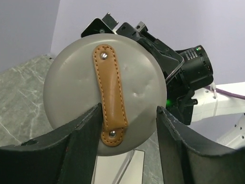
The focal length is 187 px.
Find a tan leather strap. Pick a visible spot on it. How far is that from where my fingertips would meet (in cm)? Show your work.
Where the fingertips would meet: at (129, 109), depth ~ 14.9 cm
Tan leather strap: at (109, 96), depth ~ 14.1 cm
Forward = object depth - fingertip depth = 14.1 - 14.9 = -0.8 cm
Right of the fingertips ~ -1.4 cm
Down from the fingertips ~ -1.1 cm
Total distance = sqrt(forward**2 + right**2 + down**2) = sqrt((-0.8)**2 + (-1.4)**2 + (-1.1)**2) = 2.0 cm
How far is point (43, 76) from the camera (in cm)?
74.2
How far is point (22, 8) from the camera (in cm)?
61.8
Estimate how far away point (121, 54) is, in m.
0.151
